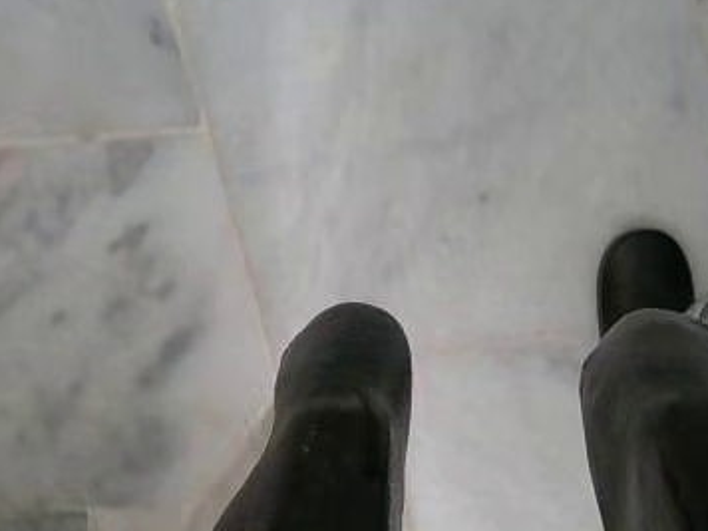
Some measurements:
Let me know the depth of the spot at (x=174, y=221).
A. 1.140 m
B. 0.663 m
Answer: B
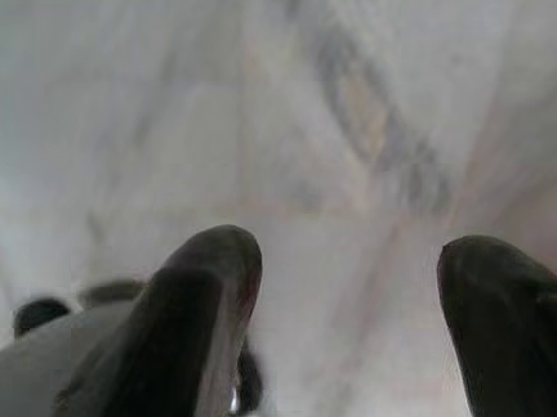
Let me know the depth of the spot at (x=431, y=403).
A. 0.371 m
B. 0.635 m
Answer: B
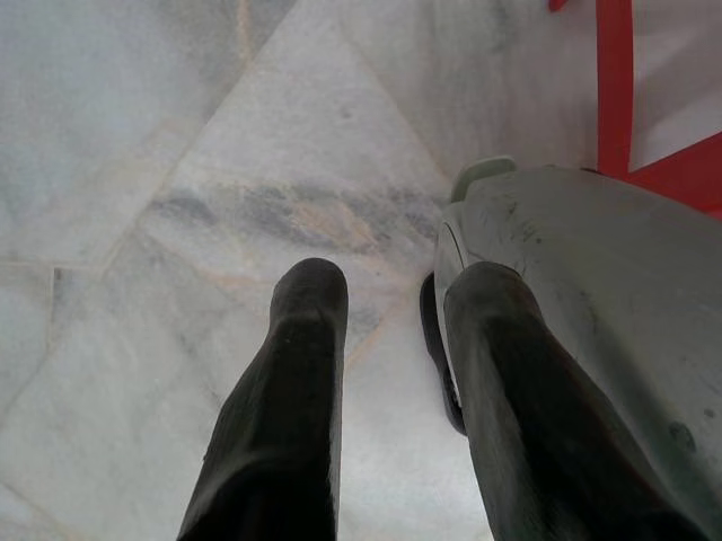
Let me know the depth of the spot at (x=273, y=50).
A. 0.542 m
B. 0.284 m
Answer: A
